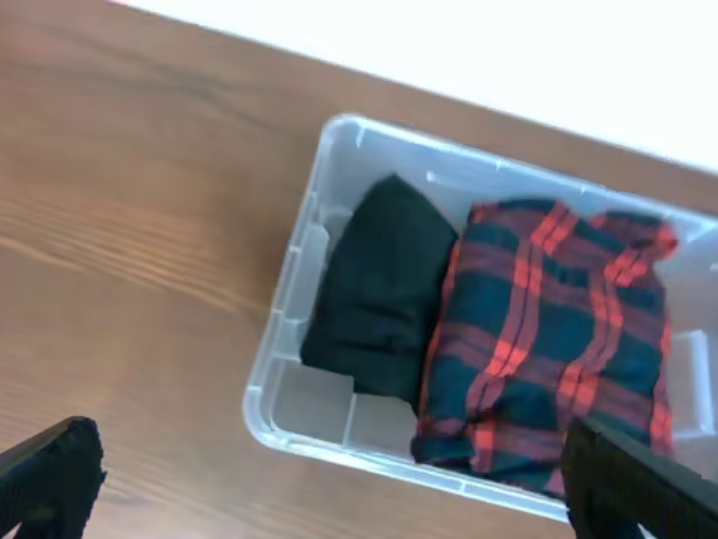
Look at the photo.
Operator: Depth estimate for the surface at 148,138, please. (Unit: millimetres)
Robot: Depth: 529 mm.
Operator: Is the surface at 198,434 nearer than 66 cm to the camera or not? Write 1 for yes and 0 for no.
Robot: 1
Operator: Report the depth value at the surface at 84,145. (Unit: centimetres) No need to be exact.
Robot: Roughly 51 cm from the viewpoint.
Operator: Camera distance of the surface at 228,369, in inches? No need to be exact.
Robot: It's 18 in away.
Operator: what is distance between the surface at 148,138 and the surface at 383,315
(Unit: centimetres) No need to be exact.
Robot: About 34 cm apart.
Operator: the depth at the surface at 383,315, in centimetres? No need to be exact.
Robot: 41 cm.
